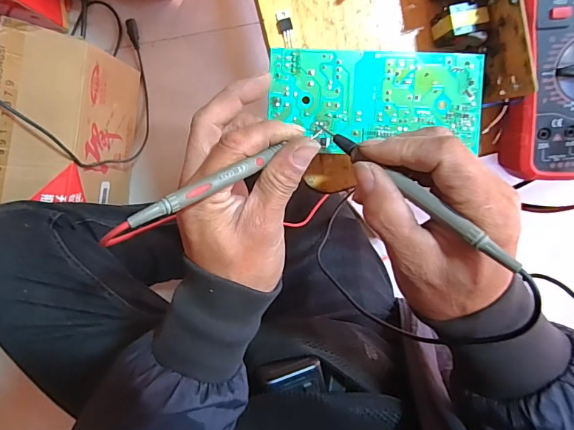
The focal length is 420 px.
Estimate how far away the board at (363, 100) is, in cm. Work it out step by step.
Opposite edges: (268, 99), (481, 106)
Real size ≈ 14.9 cm
Size in the image = √((481 − 268)² + (106 − 99)²) = 213 px
Depth = focal length × real size / size in the image = 420 × 14.9 / 213 = 29.4 cm
